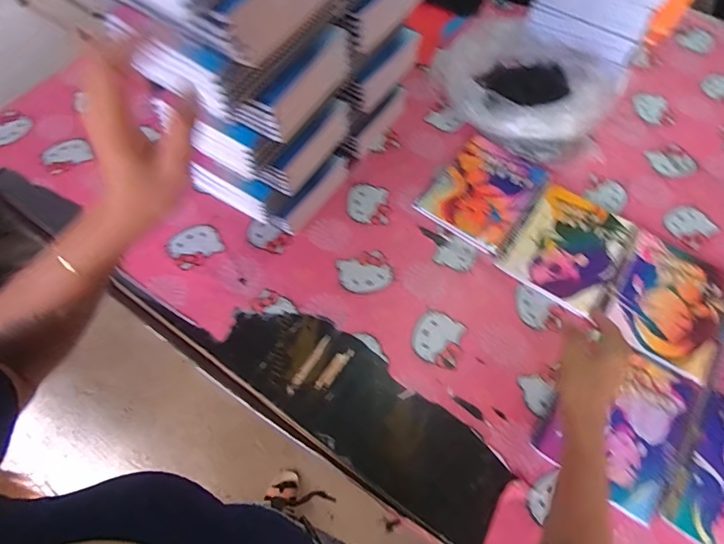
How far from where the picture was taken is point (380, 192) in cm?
77.4

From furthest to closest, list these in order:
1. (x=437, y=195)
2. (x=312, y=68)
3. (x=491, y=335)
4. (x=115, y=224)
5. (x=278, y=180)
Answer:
(x=437, y=195)
(x=491, y=335)
(x=278, y=180)
(x=312, y=68)
(x=115, y=224)

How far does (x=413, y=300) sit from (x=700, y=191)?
22.26 inches

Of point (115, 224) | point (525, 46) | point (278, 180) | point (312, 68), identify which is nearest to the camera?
point (115, 224)

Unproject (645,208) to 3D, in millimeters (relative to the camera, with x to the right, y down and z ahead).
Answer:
(493, -111, 775)

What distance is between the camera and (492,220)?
742 millimetres

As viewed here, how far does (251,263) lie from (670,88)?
36.19 inches

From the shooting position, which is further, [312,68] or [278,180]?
[278,180]

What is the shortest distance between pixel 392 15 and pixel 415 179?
0.263 metres

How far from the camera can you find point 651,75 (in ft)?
3.069

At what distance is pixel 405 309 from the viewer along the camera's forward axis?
679 millimetres

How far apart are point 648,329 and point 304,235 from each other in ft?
1.779

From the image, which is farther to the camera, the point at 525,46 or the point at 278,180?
the point at 525,46

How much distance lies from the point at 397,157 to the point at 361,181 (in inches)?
3.45

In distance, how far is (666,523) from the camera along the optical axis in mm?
553

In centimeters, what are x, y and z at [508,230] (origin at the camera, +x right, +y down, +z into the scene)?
(24.1, -6.8, 73.2)

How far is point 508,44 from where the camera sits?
2.885ft

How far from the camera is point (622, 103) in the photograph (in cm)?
87.9

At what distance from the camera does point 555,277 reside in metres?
0.691

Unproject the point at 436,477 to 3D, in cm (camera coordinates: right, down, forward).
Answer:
(9.8, 27.0, 58.8)

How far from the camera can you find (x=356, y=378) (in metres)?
0.633

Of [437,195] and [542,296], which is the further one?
[437,195]

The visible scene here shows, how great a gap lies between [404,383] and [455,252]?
0.230m
